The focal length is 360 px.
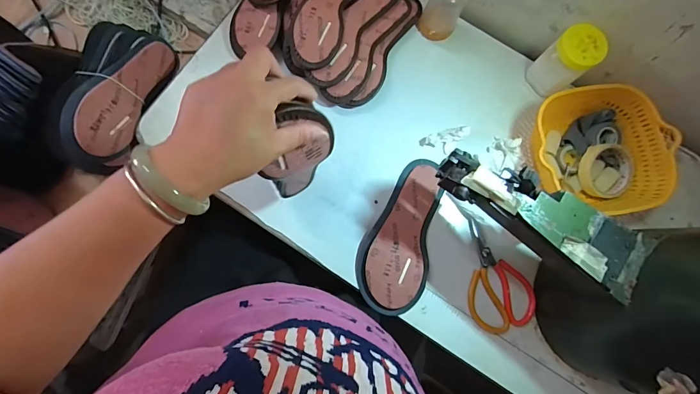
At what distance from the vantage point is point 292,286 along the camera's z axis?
1.401 feet

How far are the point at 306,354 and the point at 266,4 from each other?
58.3cm

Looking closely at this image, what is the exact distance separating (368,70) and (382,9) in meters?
0.125

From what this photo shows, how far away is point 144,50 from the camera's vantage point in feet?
2.090

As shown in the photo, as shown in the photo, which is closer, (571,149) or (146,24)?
(571,149)

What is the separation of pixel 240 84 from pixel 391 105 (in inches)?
16.07

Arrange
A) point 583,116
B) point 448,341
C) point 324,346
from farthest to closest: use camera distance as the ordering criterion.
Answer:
point 583,116, point 448,341, point 324,346

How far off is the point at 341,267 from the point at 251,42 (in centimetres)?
41.8

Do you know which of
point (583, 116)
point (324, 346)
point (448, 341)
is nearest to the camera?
point (324, 346)

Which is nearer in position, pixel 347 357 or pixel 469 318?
pixel 347 357

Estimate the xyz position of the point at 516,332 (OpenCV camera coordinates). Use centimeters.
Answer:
(26.7, 21.7, 57.6)

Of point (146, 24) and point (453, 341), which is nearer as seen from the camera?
point (453, 341)

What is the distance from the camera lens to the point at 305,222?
602 millimetres

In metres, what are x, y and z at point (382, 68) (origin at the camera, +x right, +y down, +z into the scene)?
(0.056, -0.225, 0.625)

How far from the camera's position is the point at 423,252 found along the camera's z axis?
576mm

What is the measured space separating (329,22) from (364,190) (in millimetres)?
286

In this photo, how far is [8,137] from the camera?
0.558 metres

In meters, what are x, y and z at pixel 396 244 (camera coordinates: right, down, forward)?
(0.074, 0.076, 0.569)

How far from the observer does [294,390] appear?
0.208 metres

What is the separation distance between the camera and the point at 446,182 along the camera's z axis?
0.472 metres

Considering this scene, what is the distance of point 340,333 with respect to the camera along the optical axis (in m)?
0.321

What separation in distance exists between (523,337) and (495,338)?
0.144 ft

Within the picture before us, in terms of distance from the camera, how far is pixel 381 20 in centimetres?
63.3
